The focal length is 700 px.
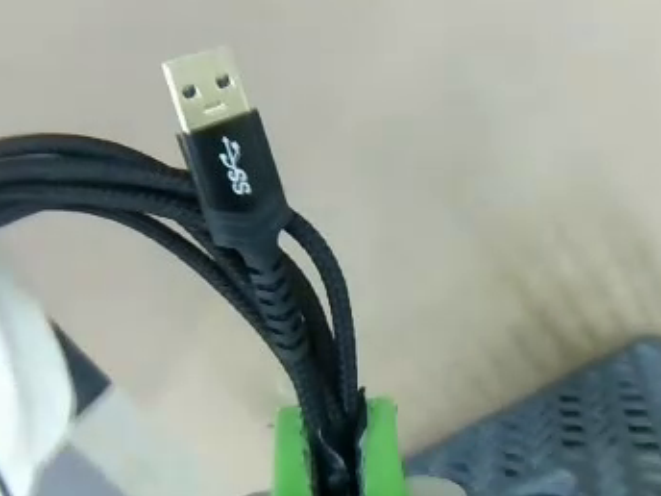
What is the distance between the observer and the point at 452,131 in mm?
305

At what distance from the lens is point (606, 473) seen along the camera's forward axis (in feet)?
0.856

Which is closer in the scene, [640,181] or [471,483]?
[640,181]

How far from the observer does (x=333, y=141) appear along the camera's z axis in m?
0.318

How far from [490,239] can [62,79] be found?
0.745ft

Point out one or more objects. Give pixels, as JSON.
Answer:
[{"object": "braided cable", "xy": [123, 220]}]

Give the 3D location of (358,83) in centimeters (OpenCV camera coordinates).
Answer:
(1.2, -7.3, 30.4)

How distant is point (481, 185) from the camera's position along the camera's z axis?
0.313 m

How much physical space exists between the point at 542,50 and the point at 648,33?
0.047 metres

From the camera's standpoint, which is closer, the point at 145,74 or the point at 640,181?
the point at 640,181

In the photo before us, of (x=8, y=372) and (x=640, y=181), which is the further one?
(x=8, y=372)

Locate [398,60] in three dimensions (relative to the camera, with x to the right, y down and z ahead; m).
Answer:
(0.029, -0.082, 0.296)

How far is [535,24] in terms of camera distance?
277 millimetres

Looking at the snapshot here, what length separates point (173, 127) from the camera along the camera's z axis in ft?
1.083

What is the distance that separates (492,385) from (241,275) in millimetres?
262

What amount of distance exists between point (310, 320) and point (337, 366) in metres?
0.012

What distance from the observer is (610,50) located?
27.5 cm

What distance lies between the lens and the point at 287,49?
0.304 meters
